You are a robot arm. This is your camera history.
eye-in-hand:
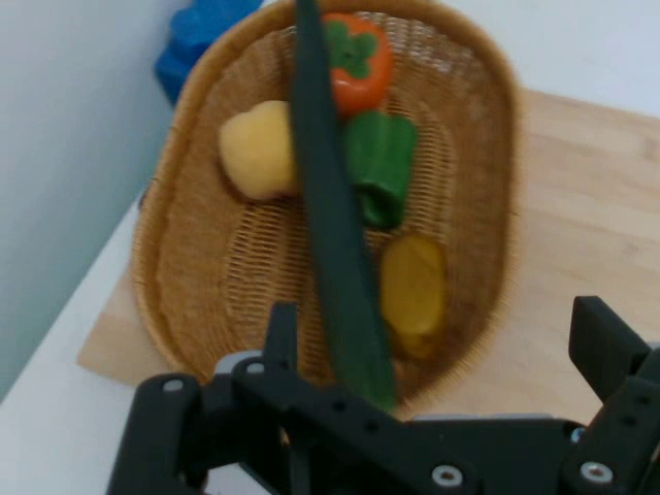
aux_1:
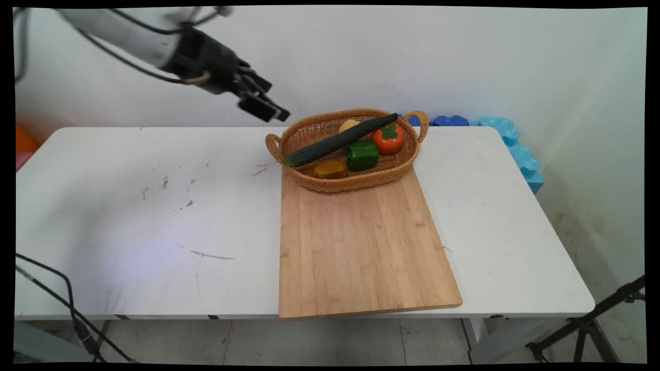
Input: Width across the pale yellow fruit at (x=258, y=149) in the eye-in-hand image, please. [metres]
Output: 0.06 meters
